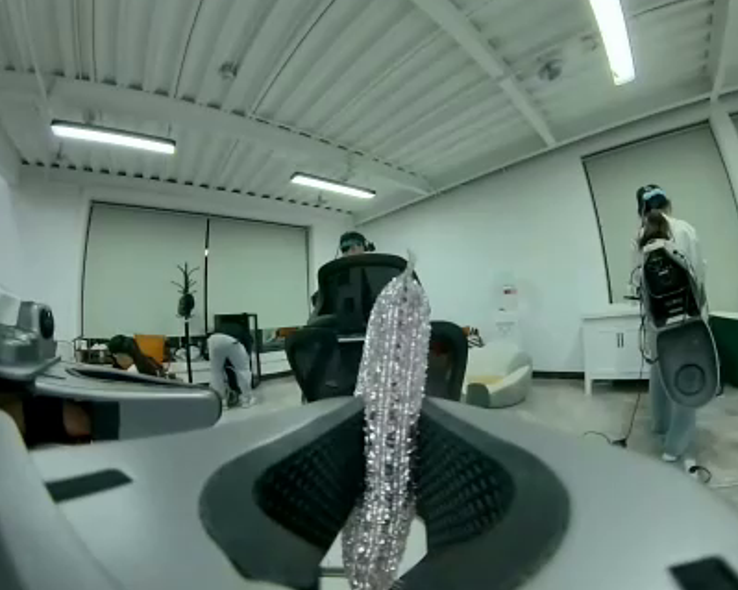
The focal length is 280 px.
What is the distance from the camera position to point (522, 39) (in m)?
1.334

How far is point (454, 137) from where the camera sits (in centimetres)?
272.8

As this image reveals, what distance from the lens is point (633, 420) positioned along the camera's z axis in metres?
1.453

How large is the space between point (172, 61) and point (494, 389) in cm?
373.6

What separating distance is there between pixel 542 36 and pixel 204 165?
3.770 meters

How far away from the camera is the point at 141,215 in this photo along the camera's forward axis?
3269 millimetres

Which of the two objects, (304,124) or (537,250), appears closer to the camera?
(304,124)

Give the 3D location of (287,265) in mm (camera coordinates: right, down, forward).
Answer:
(-1370, -481, 4610)

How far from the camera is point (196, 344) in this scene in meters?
3.677

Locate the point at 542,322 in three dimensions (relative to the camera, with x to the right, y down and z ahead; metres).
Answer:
(1.975, 0.359, 2.854)

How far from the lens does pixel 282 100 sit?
6.768 feet

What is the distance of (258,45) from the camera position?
1438 millimetres

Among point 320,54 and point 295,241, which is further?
point 295,241

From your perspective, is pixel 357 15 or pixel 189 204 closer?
pixel 357 15

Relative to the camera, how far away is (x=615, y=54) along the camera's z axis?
3.318 ft

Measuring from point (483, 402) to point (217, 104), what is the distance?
2.905 metres

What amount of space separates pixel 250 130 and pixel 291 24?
1155 millimetres
